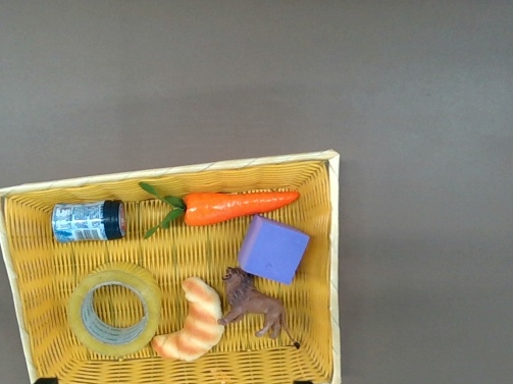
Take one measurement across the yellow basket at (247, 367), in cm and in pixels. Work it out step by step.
Physical size ≈ 38.4 cm
Edge pixels: (16, 305), (337, 269)
Apparent size = √((337 - 16)² + (305 - 269)²) = 323 px
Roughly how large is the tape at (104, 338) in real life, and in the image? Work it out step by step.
Physical size ≈ 11.8 cm
Edge pixels: (107, 355), (120, 262)
Apparent size = √((120 - 107)² + (355 - 262)²) = 94 px
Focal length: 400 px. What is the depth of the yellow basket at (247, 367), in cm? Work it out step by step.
Depth = focal length × physical size / apparent size = 400 × 38.4 / 323 = 47.6 cm
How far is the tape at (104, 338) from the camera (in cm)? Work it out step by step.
Depth = focal length × physical size / apparent size = 400 × 11.8 / 94 = 50.2 cm
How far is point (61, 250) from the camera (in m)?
0.519
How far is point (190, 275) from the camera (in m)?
0.526
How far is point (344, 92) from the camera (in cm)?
48.4
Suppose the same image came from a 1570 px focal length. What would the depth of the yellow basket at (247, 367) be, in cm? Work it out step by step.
Depth = focal length × physical size / apparent size = 1570 × 38.4 / 323 = 186.7 cm
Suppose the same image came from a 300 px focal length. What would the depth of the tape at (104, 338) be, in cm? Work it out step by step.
Depth = focal length × physical size / apparent size = 300 × 11.8 / 94 = 37.7 cm
